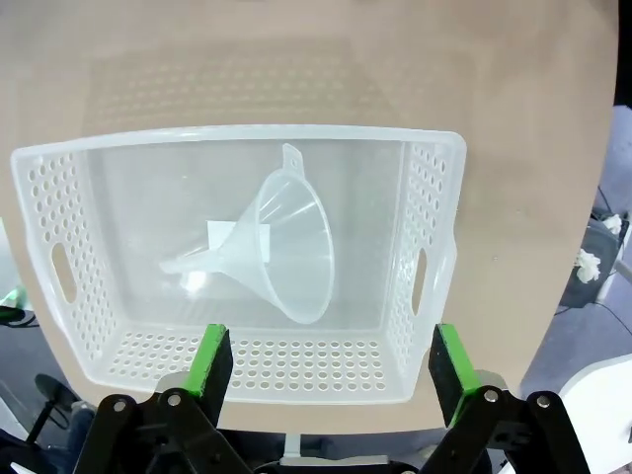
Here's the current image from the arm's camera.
Can you tell how far pixel (66, 14) is from the camera? Answer: ~19.3cm
camera-to-pixel (26, 357) minus camera-to-pixel (112, 104)? Answer: ~125.3cm
What distance separates pixel (573, 73) from the camera? Answer: ~21.7cm
In this image, which is closer: the white basket at (238, 133) or pixel (245, 24)? Answer: the white basket at (238, 133)
distance camera pixel (442, 452) Answer: ~6.9cm
Depth of pixel (325, 144) from the viewer? Answer: ~25.1cm
Give an estimate of the distance between pixel (325, 144) and the white basket at (238, 133). Answer: ~9.1cm
